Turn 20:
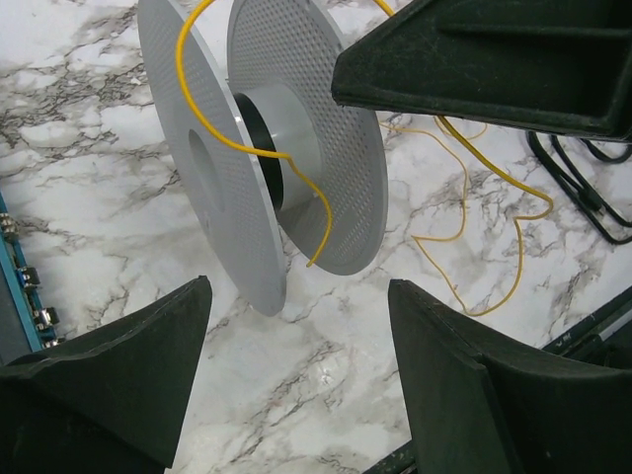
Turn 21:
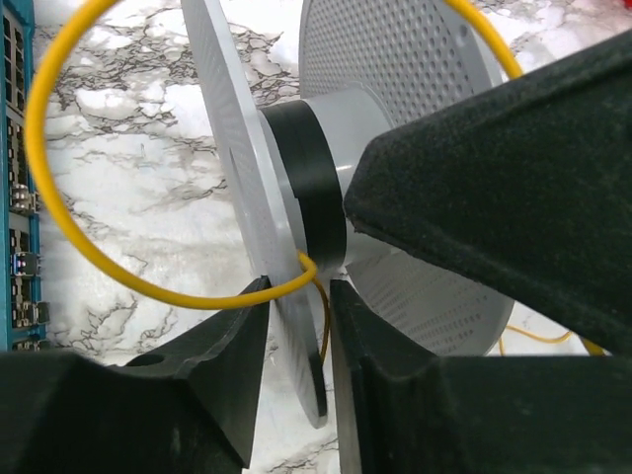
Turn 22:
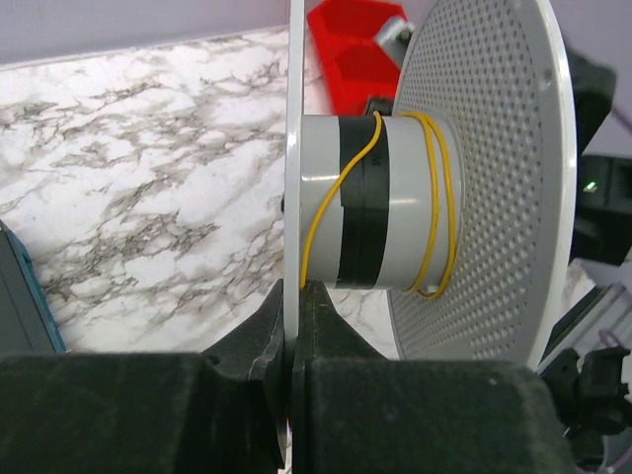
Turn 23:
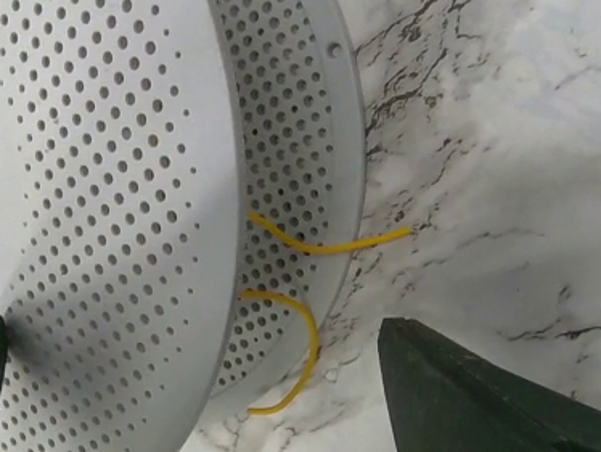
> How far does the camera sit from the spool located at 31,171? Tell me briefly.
Roughly 131 mm from the viewpoint.
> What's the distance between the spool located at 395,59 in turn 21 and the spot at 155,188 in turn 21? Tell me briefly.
Roughly 195 mm.
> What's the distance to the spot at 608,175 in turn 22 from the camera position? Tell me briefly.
About 289 mm from the camera.
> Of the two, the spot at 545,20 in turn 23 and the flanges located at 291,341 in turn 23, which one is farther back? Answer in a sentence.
The flanges located at 291,341 in turn 23 is farther.
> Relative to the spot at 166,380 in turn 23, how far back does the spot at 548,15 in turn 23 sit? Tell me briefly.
Approximately 23 mm.
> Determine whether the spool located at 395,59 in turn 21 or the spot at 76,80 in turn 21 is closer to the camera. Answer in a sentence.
The spool located at 395,59 in turn 21 is in front.
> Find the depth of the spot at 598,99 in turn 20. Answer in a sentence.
The spot at 598,99 in turn 20 sits about 102 mm away.
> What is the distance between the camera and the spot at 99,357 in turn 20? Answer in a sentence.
Its depth is about 77 mm.
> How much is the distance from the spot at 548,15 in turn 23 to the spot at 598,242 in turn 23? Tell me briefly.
Close to 52 mm.
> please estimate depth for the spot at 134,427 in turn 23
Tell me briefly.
Looks like 130 mm.
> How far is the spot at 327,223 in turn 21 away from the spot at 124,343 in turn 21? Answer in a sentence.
It comes to 184 mm.
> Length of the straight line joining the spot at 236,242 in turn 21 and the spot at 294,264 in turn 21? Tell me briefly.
Best guess: 178 mm.
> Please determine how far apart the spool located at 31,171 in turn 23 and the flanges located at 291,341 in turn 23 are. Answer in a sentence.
My estimate is 92 mm.
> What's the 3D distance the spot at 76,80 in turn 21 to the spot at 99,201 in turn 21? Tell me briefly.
Somewhere around 88 mm.
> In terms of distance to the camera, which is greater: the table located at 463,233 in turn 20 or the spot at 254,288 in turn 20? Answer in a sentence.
My answer is the table located at 463,233 in turn 20.
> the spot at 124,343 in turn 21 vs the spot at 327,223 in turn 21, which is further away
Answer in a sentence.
The spot at 124,343 in turn 21 is further.
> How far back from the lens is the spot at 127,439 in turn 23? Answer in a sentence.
Its depth is about 131 mm.
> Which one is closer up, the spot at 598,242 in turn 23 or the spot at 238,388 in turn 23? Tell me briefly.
the spot at 598,242 in turn 23
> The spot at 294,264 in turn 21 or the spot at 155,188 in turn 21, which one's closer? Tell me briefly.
The spot at 294,264 in turn 21, I think.
